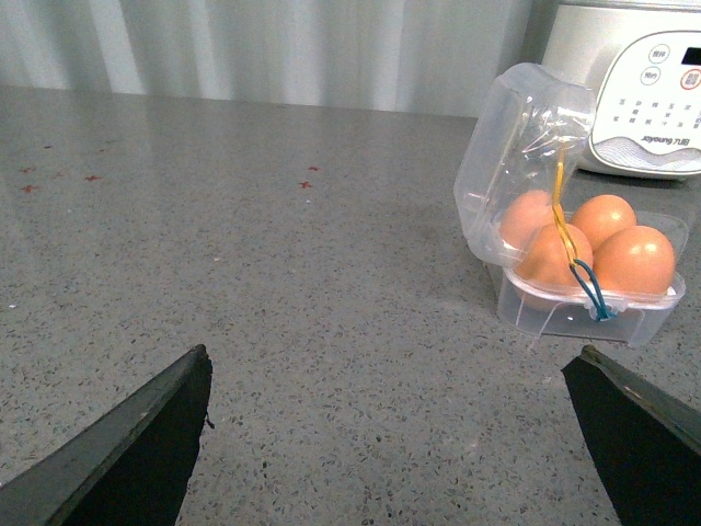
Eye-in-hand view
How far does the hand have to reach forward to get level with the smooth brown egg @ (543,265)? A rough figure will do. 0.13 m.
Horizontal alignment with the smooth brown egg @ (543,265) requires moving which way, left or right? Right.
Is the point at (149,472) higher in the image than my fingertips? No.
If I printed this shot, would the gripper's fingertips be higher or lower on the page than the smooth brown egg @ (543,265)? Lower.
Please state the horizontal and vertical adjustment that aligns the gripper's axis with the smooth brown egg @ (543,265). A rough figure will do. Right 0.10 m and down 0.05 m.
